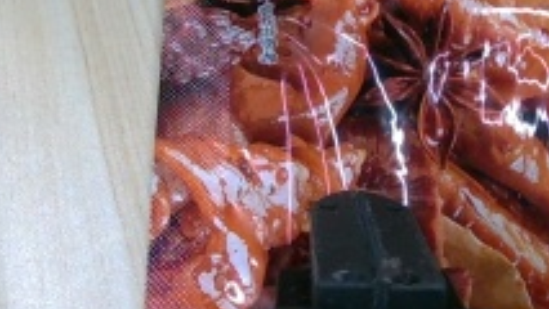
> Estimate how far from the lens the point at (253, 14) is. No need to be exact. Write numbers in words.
fourteen centimetres
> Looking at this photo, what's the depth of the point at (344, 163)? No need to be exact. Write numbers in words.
twelve centimetres
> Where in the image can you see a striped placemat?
not in frame
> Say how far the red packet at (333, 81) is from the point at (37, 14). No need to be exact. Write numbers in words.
seven centimetres
